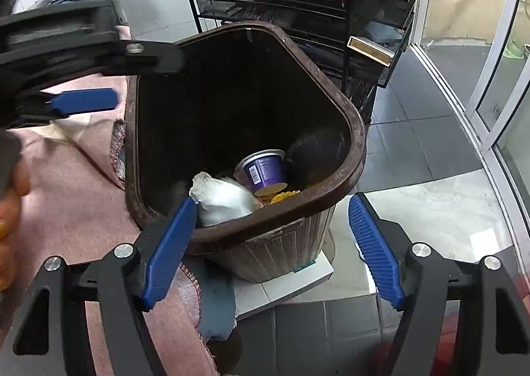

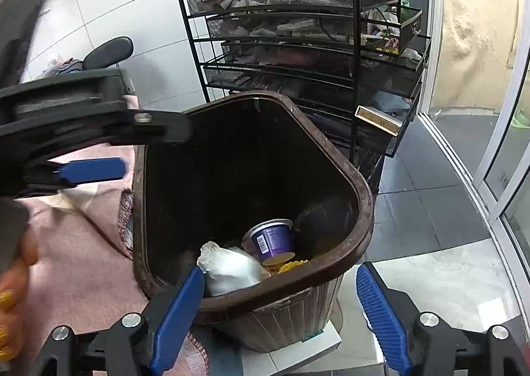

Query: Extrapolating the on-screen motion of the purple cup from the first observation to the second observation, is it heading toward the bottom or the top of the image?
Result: the bottom
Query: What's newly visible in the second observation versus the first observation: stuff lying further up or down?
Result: up
